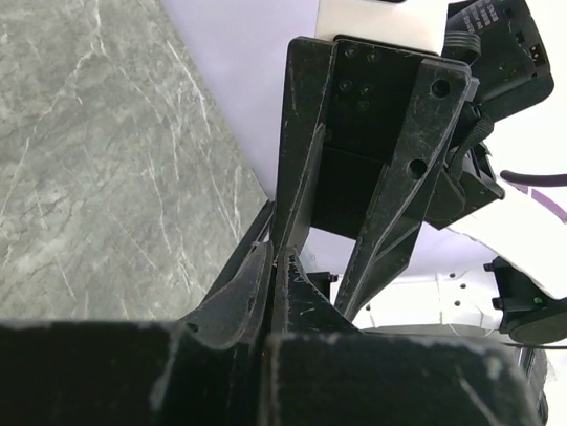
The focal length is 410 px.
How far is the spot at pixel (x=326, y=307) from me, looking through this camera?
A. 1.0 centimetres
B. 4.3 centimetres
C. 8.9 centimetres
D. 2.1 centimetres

C.

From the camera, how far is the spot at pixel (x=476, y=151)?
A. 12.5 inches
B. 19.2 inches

A.

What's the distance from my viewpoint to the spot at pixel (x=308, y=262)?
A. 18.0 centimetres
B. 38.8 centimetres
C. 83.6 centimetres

C.

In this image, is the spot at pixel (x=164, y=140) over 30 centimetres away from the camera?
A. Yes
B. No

A.

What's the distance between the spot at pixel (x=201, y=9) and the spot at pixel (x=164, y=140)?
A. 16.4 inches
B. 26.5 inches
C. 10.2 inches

C.

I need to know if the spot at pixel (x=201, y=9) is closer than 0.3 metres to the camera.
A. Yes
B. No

B.

